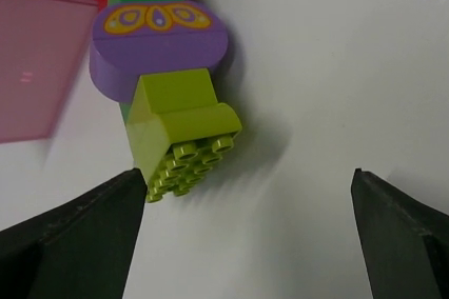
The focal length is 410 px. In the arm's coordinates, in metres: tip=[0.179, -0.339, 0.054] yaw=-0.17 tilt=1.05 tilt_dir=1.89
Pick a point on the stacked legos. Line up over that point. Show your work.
Stacked legos: pixel (161, 75)
Spot straight below the gripper: (321, 167)
Error right in the picture ≈ -0.051 m
Error up in the picture ≈ 0.042 m
Picture right, in the arm's axes = (cos(yaw), sin(yaw)) = (cos(-0.17), sin(-0.17)) = (0.986, -0.169)
Picture up, in the arm's axes = (-sin(yaw), cos(yaw)) = (0.169, 0.986)
Move = error right × picture right + error up × picture up = -0.051 × (0.986, -0.169) + 0.042 × (0.169, 0.986) = (-0.043, 0.050) m
New position = tip + move = (0.179, -0.339) + (-0.043, 0.050) = (0.136, -0.289) m
Distance to move = √((-0.043)² + 0.050²) = 0.066 m
Already lined up (within 0.02 m)? 0.066 ≥ 0.02, so no
